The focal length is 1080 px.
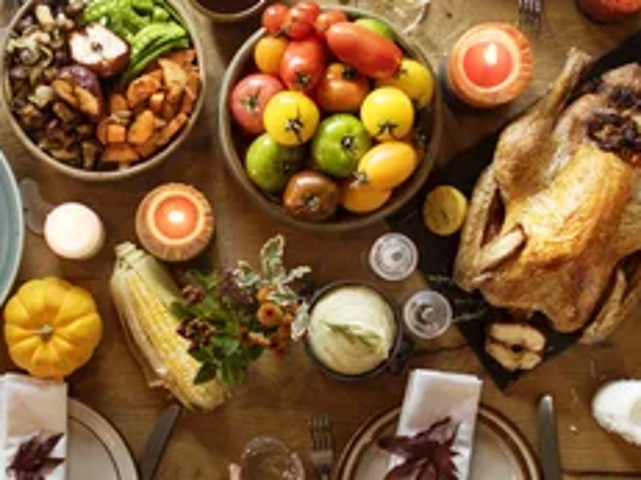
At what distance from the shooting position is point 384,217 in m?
2.22

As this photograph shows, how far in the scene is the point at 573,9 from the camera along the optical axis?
7.84 ft

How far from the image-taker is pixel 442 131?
2.31 m

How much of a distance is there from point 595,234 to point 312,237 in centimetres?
57

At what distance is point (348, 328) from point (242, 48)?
0.59 meters

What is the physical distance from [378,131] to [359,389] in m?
0.58

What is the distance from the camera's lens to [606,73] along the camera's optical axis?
2310 mm

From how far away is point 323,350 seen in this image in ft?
7.20

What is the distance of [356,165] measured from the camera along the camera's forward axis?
208 centimetres

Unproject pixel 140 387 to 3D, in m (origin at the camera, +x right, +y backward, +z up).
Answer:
(-0.38, -2.27, -0.31)

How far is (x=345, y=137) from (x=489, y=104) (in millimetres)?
325

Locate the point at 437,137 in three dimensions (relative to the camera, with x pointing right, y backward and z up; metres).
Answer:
(0.22, -2.13, 0.20)

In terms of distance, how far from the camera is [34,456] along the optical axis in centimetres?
213

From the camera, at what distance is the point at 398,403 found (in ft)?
7.56

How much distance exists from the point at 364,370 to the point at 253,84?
2.01 ft

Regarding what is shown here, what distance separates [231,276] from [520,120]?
657 mm

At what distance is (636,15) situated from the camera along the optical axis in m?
2.39

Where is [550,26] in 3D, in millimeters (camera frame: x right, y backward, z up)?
(494, -2386, 462)
